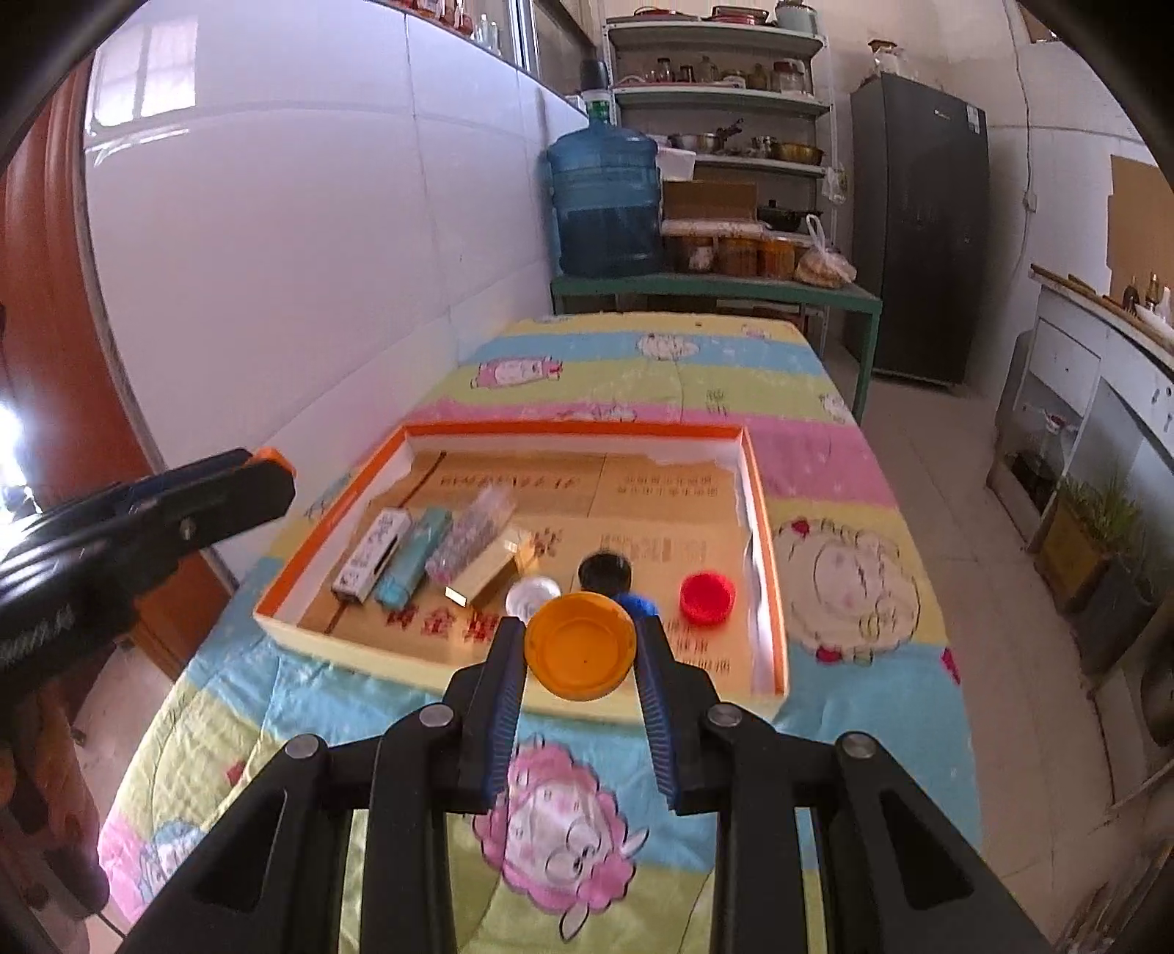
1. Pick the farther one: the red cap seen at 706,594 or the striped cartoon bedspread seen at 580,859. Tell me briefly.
The red cap sits farther back.
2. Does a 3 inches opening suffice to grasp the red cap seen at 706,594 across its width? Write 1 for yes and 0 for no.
1
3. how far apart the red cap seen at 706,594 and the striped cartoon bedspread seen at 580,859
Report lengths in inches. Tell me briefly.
Around 6 inches, point to point.
